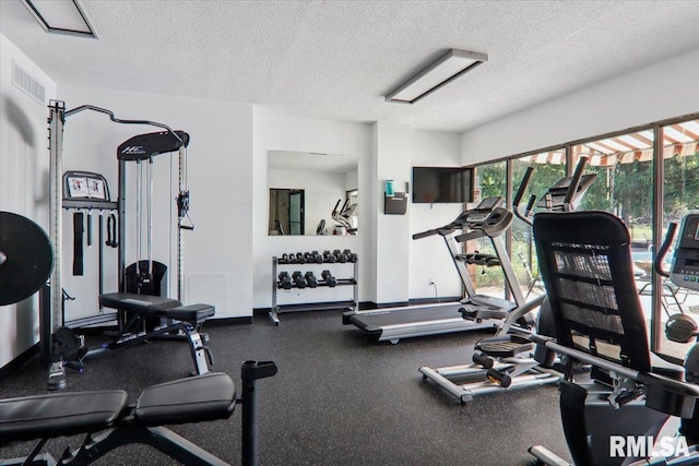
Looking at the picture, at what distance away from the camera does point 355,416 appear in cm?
241

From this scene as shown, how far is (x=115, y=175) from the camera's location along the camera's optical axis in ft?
13.9

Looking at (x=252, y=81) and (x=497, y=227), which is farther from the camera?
(x=252, y=81)

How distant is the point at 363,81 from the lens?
12.8 ft

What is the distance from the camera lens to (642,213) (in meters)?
3.68

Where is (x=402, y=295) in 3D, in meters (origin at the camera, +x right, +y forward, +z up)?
(0.78, 5.59, -0.92)

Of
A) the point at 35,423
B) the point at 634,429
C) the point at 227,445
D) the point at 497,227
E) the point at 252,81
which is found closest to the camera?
the point at 35,423

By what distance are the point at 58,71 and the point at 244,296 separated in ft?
9.84

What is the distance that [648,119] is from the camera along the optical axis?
3.45 meters

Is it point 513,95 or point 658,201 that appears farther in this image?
point 513,95

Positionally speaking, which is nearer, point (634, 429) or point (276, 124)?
point (634, 429)

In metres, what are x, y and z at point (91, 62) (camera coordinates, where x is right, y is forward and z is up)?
(-2.40, 3.51, 1.58)

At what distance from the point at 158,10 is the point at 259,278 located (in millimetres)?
3338

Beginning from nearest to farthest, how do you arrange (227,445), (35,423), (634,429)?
(35,423), (634,429), (227,445)

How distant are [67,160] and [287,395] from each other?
352cm

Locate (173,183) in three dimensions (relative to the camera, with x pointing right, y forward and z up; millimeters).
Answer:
(-2059, 4418, 574)

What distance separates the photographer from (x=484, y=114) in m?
5.08

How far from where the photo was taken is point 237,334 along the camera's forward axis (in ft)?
13.9

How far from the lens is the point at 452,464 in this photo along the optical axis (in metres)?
1.93

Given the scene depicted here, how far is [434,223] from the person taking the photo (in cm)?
603

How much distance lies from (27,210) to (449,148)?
5.38m

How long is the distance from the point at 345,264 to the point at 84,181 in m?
3.29

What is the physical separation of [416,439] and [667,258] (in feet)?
11.9
